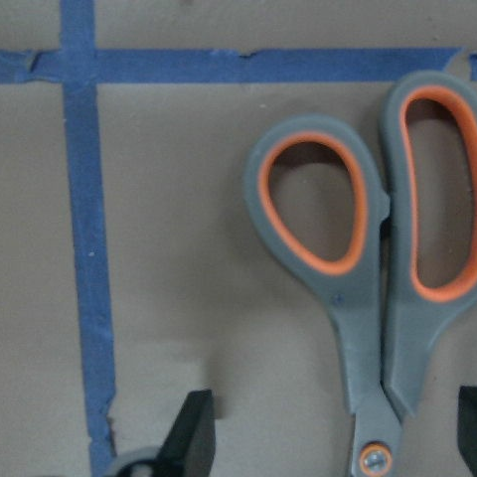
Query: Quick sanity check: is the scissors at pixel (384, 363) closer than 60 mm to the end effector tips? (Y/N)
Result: Y
